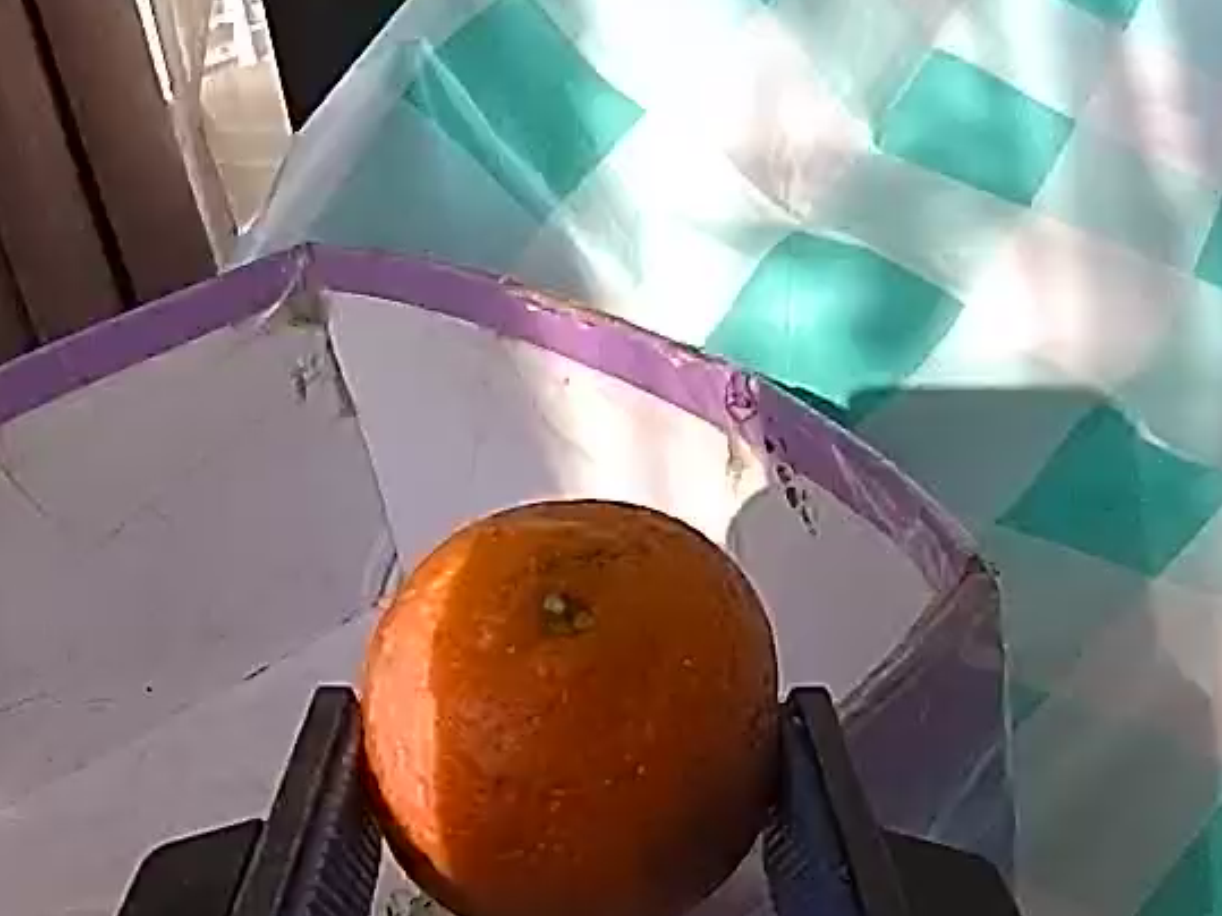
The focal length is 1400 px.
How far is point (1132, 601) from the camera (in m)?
0.359
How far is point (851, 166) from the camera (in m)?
0.441
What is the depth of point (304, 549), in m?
0.405
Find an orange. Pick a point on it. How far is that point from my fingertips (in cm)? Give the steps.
Where the fingertips would meet: at (582, 771), depth: about 12.9 cm
Orange: at (567, 717), depth: about 10.4 cm
Ahead = object depth - fingertip depth = 10.4 - 12.9 = -2.5 cm
Right of the fingertips: about -0.1 cm
Down from the fingertips: about -1.2 cm
Straight-line distance = sqrt(ahead^2 + right^2 + down^2) = sqrt((-2.5)^2 + (-0.1)^2 + (-1.2)^2) = 2.8 cm
